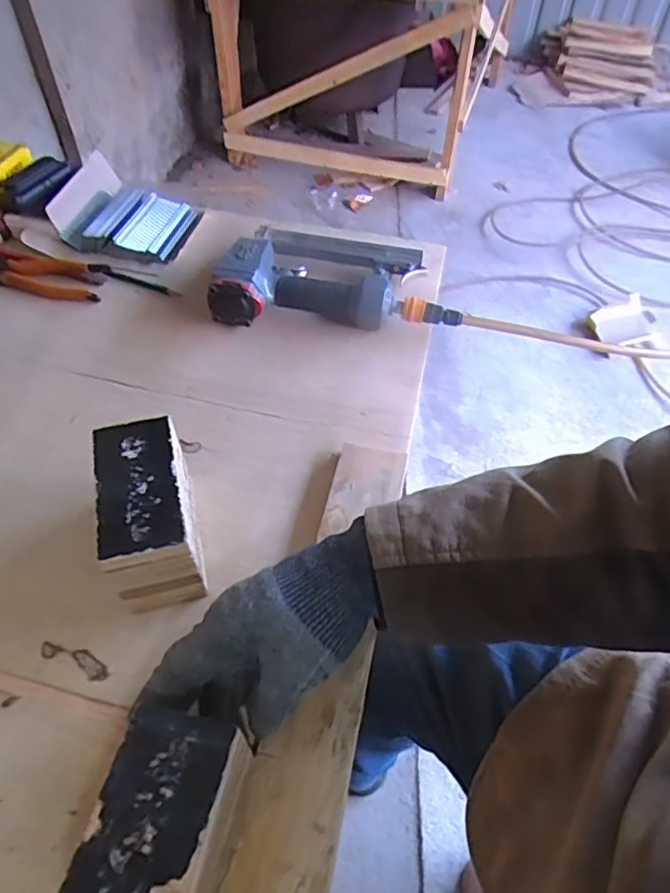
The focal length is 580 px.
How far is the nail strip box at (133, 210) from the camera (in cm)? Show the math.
Endpoints: (63, 187), (179, 253)
True span ~ 16.9 cm
Apparent span = sqrt((179 - 63)**2 + (253 - 187)**2) = 133 px
Distance from the camera = focal length * true span / apparent span = 580 * 16.9 / 133 = 73.7 cm
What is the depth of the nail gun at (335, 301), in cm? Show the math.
Endpoints: (217, 262), (423, 271)
True span ~ 23.7 cm
Apparent span = sqrt((423 - 217)**2 + (271 - 262)**2) = 206 px
Distance from the camera = focal length * true span / apparent span = 580 * 23.7 / 206 = 66.7 cm
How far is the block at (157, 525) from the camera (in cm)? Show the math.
Endpoints: (128, 422), (158, 608)
True span ~ 14.7 cm
Apparent span = sqrt((158 - 128)**2 + (608 - 422)**2) = 188 px
Distance from the camera = focal length * true span / apparent span = 580 * 14.7 / 188 = 45.4 cm
